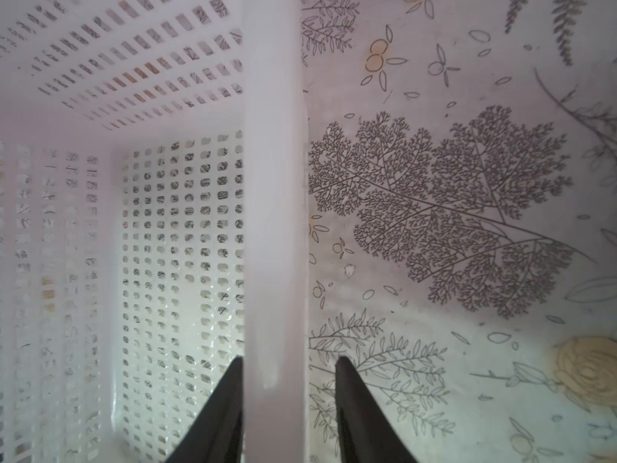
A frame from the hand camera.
depth from camera for pixel (568,291)
Round it.
roughly 12 centimeters
Camera distance of pixel (439,391)? Round it.
roughly 14 centimeters
Is the camera closer to pixel (105,103) than to pixel (108,405)? (yes/no)
yes
Camera-to-pixel (394,236) range? Round it.
roughly 14 centimeters
